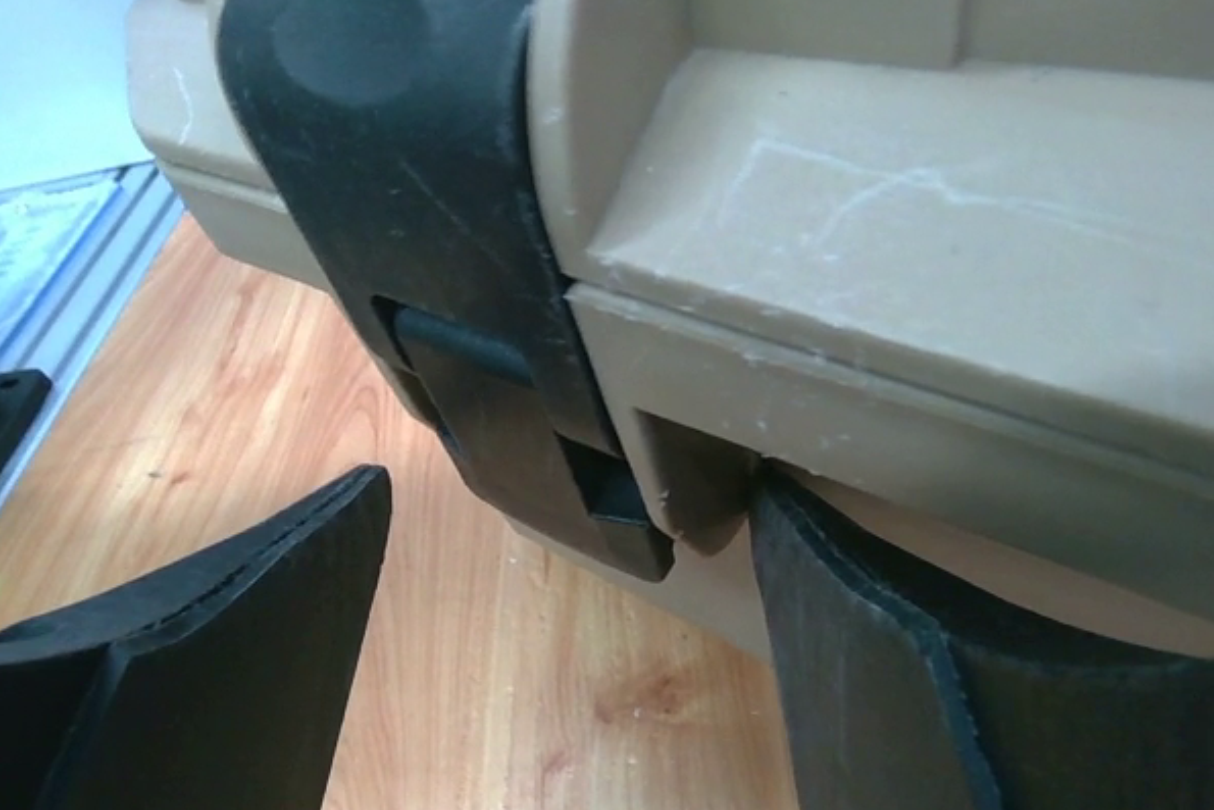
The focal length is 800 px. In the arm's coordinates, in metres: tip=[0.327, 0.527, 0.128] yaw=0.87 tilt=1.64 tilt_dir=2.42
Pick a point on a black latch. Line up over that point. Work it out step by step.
Black latch: pixel (433, 245)
Where the gripper would land: (565, 486)
Offset right in the picture ≈ -0.001 m
Offset up in the picture ≈ -0.015 m (measured parallel to the ground, though from here the point appears above the landing spot)
Picture right, in the arm's axes = (cos(yaw), sin(yaw)) = (cos(0.87), sin(0.87)) = (0.645, 0.764)
Picture up, in the arm's axes = (-sin(yaw), cos(yaw)) = (-0.764, 0.645)
Move = offset right × picture right + offset up × picture up = -0.001 × (0.645, 0.764) + (-0.015) × (-0.764, 0.645) = (0.011, -0.010) m
New position = tip + move = (0.327, 0.527) + (0.011, -0.010) = (0.338, 0.517) m
Length of the move = √(0.011² + (-0.010)²) = 0.015 m
Lined up already (within 0.02 m)? 0.015 < 0.02, so yes
